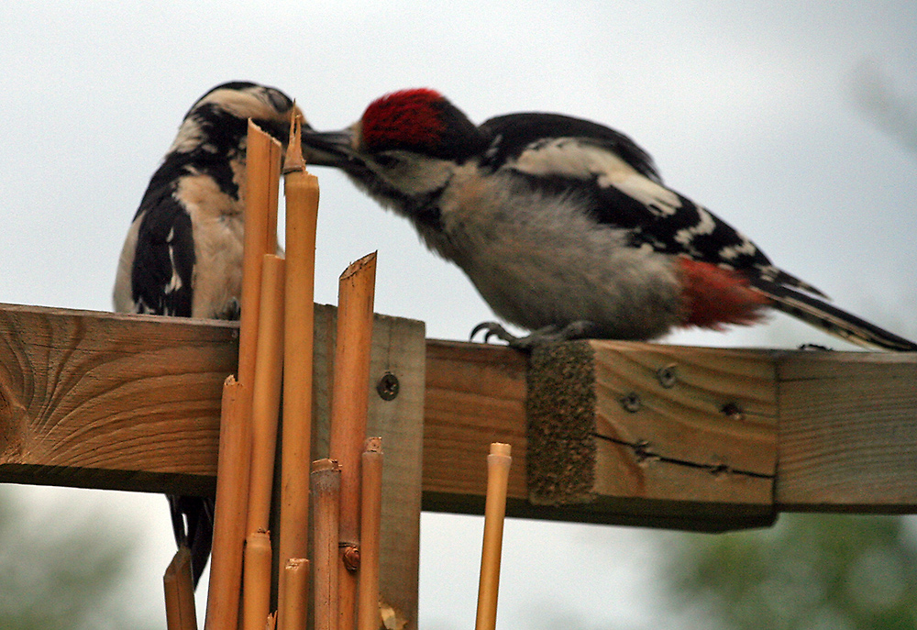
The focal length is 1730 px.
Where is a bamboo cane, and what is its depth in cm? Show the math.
Pixel: (267, 394)
Endpoints: (259, 529), (275, 257)
Span in pixels = sqrt((275 - 259)^2 + (529 - 257)^2) = 272 px
Actual span: about 9.2 cm
Distance = focal length * actual span / span in pixels = 1730 * 9.2 / 272 = 58.5 cm
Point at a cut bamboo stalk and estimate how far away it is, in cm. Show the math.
Pixel: (252, 289)
Endpoints: (230, 626), (263, 131)
Span in pixels = sqrt((263 - 230)^2 + (626 - 131)^2) = 496 px
Actual span: about 17.1 cm
Distance = focal length * actual span / span in pixels = 1730 * 17.1 / 496 = 59.6 cm
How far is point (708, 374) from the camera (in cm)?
70.3
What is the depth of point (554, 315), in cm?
88.2
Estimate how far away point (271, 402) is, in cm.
58.5
